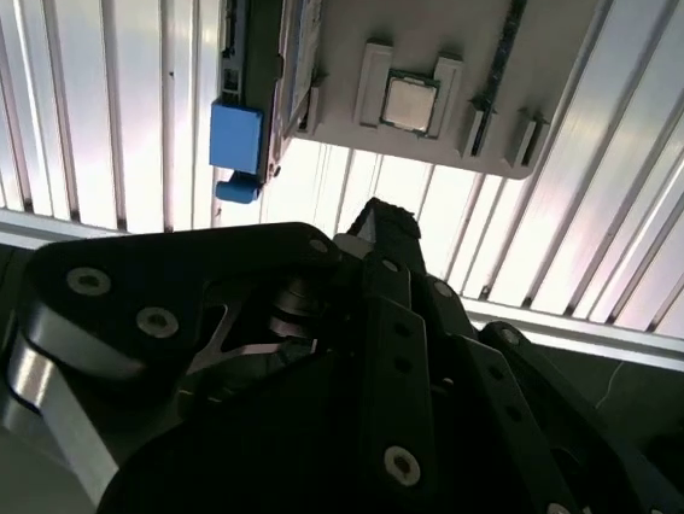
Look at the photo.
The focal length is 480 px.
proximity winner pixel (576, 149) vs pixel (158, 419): pixel (158, 419)
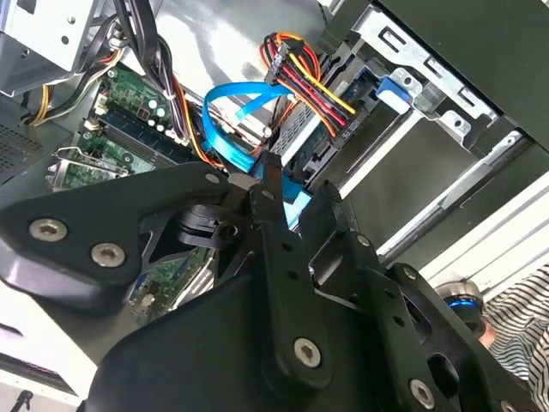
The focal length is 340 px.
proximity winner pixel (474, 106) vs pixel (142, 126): pixel (474, 106)
